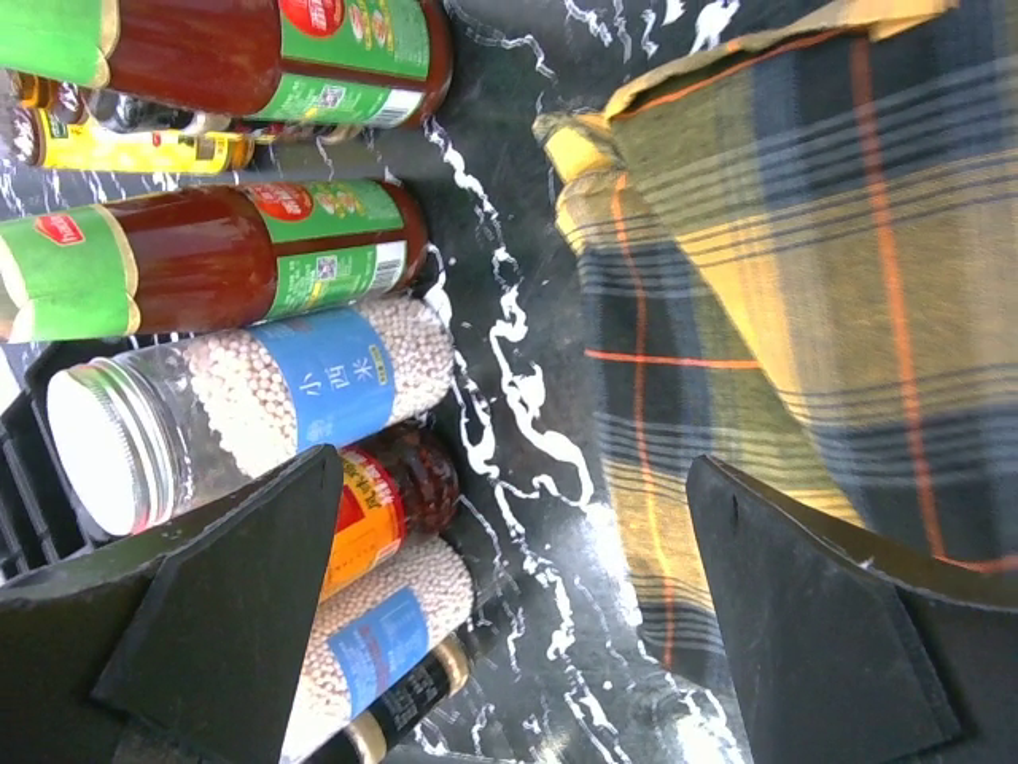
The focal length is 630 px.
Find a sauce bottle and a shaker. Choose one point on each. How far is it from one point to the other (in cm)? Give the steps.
Sauce bottle: at (240, 263), depth ≈ 21.4 cm
Shaker: at (240, 406), depth ≈ 21.8 cm
Gap in the image plane ≈ 5.0 cm
Depth gap = 21.8 − 21.4 = 0.4 cm
Straight-line distance = √(gap in the image plane² + depth gap²) = √(5.0² + 0.4²) = 5.0 cm
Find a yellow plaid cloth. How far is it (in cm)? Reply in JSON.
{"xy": [796, 287], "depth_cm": 15.5}
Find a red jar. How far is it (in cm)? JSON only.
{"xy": [384, 502], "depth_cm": 27.8}
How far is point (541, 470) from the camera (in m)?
0.28
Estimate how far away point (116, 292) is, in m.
0.19
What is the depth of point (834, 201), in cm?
14.4
